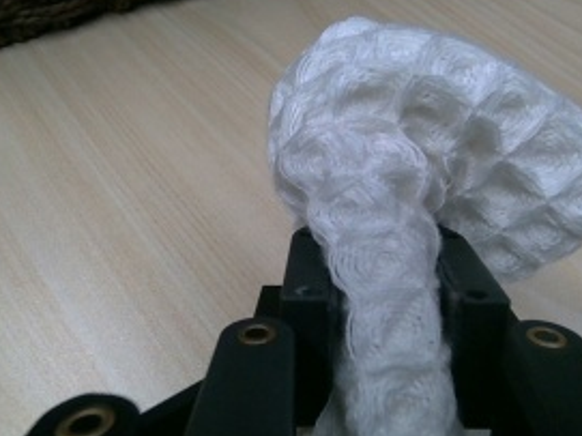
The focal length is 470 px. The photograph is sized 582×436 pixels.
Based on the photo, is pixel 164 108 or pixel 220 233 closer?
pixel 220 233

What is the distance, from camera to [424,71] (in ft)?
0.26

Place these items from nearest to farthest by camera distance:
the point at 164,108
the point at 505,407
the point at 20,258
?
the point at 505,407 → the point at 20,258 → the point at 164,108

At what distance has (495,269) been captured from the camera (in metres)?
0.10

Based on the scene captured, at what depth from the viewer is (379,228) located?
0.08 meters

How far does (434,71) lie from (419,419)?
2.23 inches

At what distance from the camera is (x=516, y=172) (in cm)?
8.1

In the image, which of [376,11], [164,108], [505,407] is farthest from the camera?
[376,11]

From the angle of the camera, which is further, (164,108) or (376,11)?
(376,11)

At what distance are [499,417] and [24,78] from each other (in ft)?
0.73

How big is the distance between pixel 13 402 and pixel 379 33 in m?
0.14

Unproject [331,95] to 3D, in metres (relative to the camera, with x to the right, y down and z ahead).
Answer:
(0.008, -0.022, 0.085)

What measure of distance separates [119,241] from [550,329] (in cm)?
14.1

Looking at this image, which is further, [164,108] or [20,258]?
[164,108]

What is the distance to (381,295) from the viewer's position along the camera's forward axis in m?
0.07

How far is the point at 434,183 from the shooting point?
84mm

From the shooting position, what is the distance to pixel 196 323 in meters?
0.15

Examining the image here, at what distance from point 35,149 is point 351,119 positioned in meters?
0.15

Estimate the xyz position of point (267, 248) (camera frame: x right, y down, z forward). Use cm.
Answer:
(-0.8, 1.1, 16.4)

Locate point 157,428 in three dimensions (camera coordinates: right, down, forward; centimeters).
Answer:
(-1.8, 2.9, 6.4)

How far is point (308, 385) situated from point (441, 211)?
0.140 feet

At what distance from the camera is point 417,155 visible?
8.0 cm

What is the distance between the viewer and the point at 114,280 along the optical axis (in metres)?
0.16
